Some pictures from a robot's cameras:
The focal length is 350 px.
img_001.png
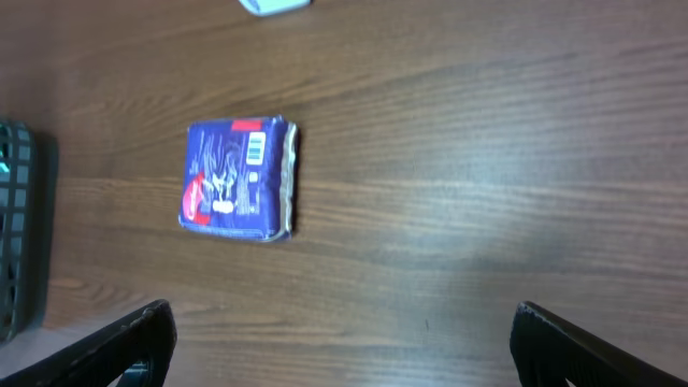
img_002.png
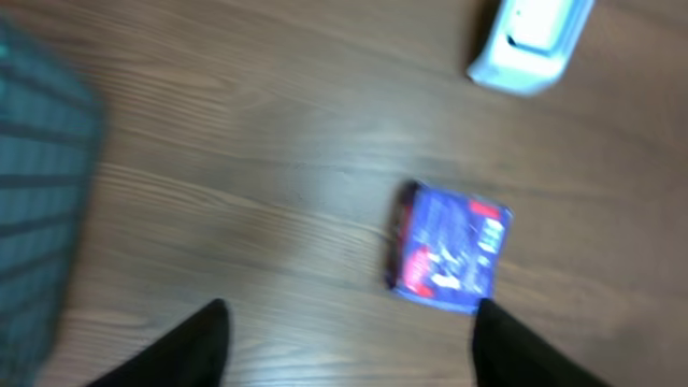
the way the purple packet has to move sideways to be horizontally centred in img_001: right.
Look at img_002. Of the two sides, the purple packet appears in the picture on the right.
